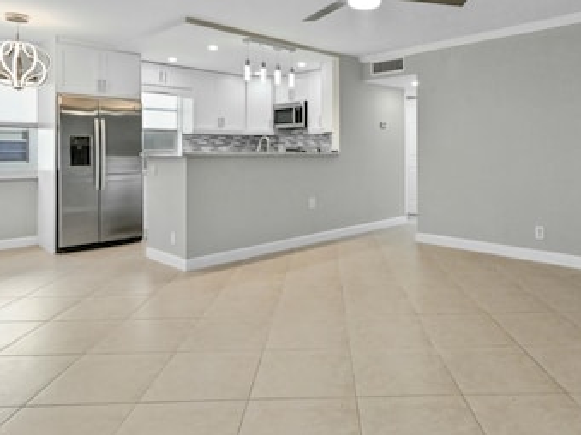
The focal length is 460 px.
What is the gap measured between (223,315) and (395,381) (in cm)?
143

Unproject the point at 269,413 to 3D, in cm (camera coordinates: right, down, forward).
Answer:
(-7, 85, 216)

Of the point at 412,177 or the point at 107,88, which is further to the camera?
the point at 412,177

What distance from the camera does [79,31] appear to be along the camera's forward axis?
16.9ft

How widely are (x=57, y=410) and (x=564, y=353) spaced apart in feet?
8.55

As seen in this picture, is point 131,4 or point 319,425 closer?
point 319,425

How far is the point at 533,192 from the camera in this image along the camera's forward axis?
4506mm

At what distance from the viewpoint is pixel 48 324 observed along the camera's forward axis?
11.1ft

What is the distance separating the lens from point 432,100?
531 centimetres

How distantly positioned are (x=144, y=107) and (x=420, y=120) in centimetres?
383

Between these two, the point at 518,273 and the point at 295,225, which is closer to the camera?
the point at 518,273

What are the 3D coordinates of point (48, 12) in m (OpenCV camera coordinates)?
(-2.25, -1.96, 4.47)

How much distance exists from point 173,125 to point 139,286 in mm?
3288

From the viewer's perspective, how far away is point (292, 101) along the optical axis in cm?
661

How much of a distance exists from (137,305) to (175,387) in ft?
4.58

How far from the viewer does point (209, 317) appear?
3377 millimetres

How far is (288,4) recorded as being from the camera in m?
3.90

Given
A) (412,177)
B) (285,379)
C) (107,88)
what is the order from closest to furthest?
(285,379) < (107,88) < (412,177)

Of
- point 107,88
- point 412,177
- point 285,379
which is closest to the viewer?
point 285,379

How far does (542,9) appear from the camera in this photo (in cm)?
383

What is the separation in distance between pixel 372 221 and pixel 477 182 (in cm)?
186

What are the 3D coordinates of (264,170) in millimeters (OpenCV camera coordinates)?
(-258, -552, 5227)

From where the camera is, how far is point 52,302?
12.7 feet
